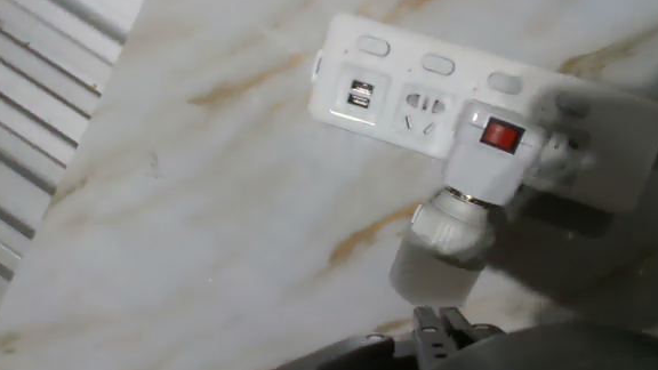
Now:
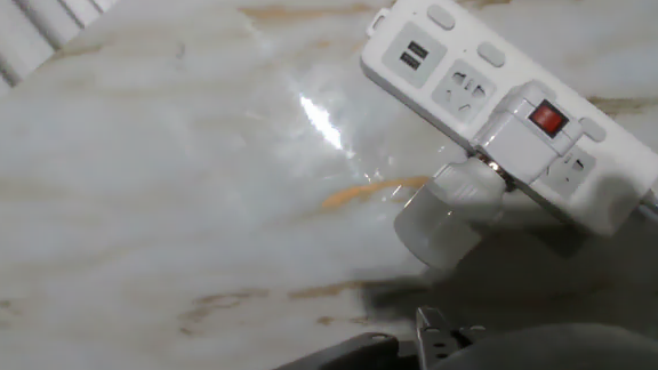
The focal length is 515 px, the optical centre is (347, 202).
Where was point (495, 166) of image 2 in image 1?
[467, 196]
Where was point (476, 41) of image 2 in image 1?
[418, 56]
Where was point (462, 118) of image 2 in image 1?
[430, 139]
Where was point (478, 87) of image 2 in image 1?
[435, 102]
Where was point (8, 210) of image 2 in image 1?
[69, 345]
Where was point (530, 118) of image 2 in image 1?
[482, 140]
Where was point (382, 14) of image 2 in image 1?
[320, 56]
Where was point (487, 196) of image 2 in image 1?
[468, 232]
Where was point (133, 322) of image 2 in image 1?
out of view
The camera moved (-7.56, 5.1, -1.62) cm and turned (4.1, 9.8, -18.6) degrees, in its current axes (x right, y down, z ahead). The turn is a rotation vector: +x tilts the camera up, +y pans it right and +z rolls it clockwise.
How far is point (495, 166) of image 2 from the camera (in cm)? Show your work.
Match in image 1: (467, 196)
Lens distortion: small
With the camera's turn undone = (467, 196) rotated by (-4.1, -9.8, 18.6) degrees = (368, 256)
Parallax in x = 368 - 495 = -127 px
Pixels from centre = 368 - 347 = 21 px
Depth = (focal length · move right - pixels from centre · move ahead) / parallax = (515 · (-7.56) - 21 · (-1.62)) / (-127) = (-3893.4 - (-34.02)) / (-127) = -3859.38 / (-127) = 30.4 cm
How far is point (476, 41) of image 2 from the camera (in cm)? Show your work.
Match in image 1: (418, 56)
Lens distortion: small
With the camera's turn undone = (418, 56) rotated by (-4.1, -9.8, 18.6) degrees = (366, 112)
Parallax in x = 366 - 476 = -110 px
Pixels from centre = 366 - 347 = 19 px
Depth = (focal length · move right - pixels from centre · move ahead) / parallax = (515 · (-7.56) - 19 · (-1.62)) / (-110) = (-3893.4 - (-30.78)) / (-110) = -3862.62 / (-110) = 35.1 cm
